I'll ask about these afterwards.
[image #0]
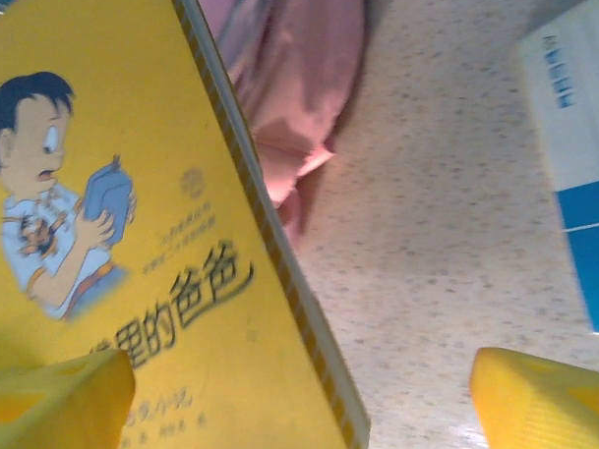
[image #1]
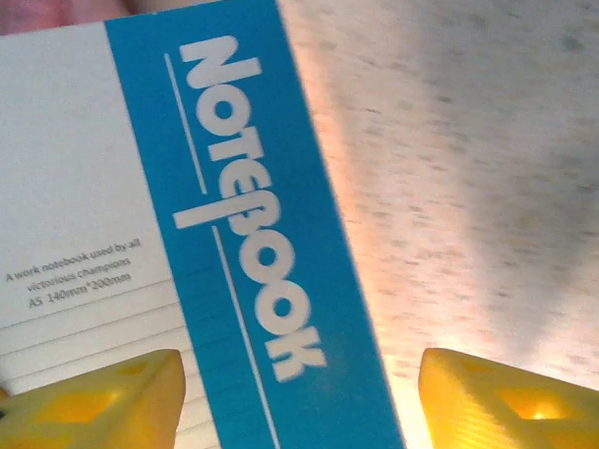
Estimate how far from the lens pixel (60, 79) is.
12.0 cm
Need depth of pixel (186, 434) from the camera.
11.1 cm
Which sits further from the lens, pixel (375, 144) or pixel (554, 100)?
pixel (375, 144)
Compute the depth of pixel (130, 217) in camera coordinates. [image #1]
11.3 cm
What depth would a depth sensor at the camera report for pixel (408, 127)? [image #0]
23.4 cm
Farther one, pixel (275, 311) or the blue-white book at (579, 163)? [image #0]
the blue-white book at (579, 163)
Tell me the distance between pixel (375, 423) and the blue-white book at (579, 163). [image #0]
19.0 cm
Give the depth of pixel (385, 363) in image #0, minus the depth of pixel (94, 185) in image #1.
13.0 cm
